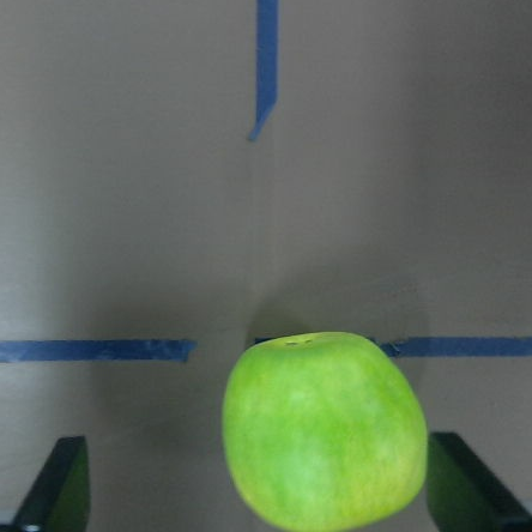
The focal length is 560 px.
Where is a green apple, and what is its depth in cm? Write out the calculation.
Location: (325, 436)
Endpoints: (225, 446), (423, 418)
Apparent size = √((423 − 225)² + (446 − 418)²) = 200 px
Actual size ≈ 7.7 cm
Distance = focal length × actual size / apparent size = 560 × 7.7 / 200 = 21.6 cm
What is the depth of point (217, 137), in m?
0.258
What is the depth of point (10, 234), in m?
0.259
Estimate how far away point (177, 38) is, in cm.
25.4
